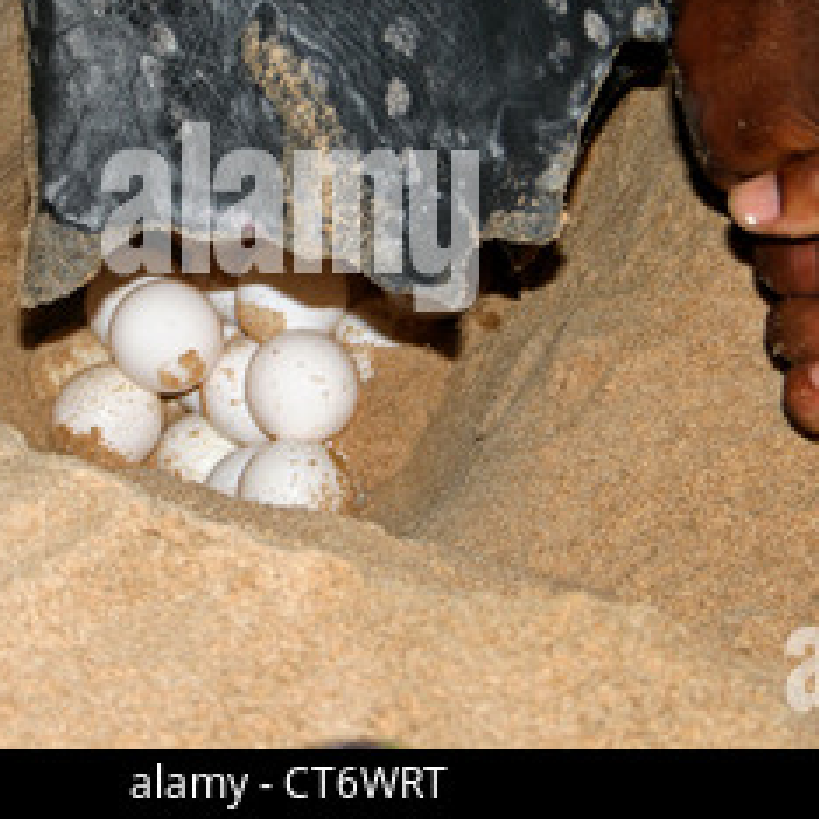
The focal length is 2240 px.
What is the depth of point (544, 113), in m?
0.78
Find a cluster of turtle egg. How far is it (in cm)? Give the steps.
Pixel: (225, 383)
Edges: (75, 376), (358, 390)
Size in the image = √((358 - 75)² + (390 - 376)²) = 283 px
True size ≈ 12.4 cm
Depth = focal length × true size / size in the image = 2240 × 12.4 / 283 = 98.1 cm
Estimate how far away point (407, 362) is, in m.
1.01
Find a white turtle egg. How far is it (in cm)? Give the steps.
Pixel: (166, 337)
Edges: (127, 295), (204, 379)
Size in the image = √((204 - 127)² + (379 - 295)²) = 114 px
True size ≈ 4.9 cm
Depth = focal length × true size / size in the image = 2240 × 4.9 / 114 = 96.3 cm
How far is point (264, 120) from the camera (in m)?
0.78
